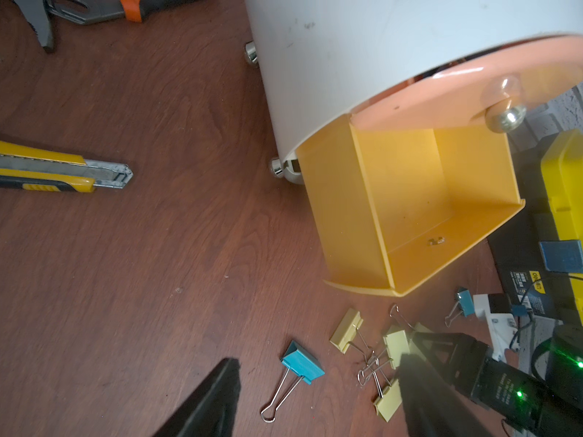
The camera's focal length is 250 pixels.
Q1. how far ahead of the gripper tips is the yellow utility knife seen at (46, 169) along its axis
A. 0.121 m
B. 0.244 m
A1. A

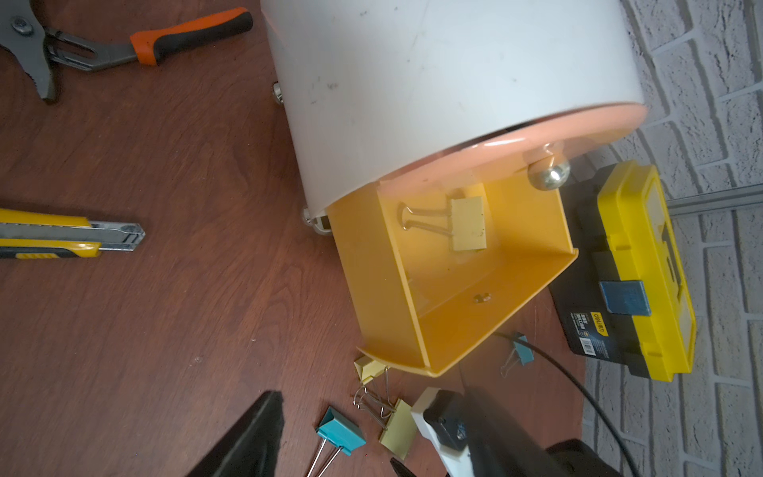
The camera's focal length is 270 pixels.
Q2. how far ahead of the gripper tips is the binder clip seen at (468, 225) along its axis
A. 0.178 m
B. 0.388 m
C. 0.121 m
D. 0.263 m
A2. A

